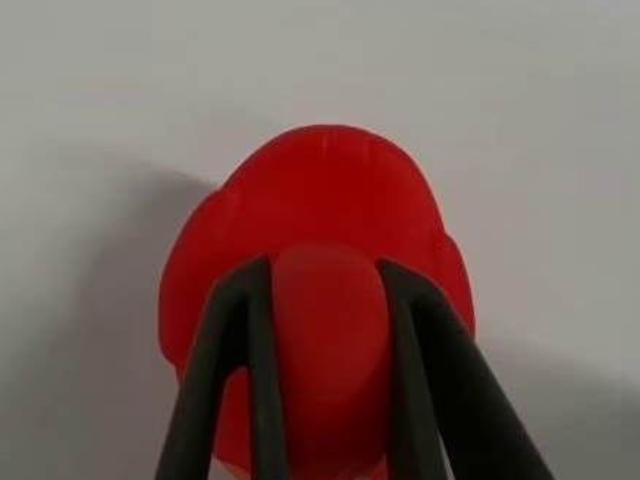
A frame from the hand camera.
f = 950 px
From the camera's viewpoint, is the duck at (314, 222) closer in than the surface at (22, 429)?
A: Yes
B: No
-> A
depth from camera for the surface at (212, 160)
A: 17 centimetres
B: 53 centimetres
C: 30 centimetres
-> A
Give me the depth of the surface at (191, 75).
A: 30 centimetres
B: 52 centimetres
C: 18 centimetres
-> C
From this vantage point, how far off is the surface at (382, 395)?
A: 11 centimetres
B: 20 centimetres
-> A
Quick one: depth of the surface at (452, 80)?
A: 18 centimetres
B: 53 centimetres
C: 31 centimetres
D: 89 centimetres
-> A
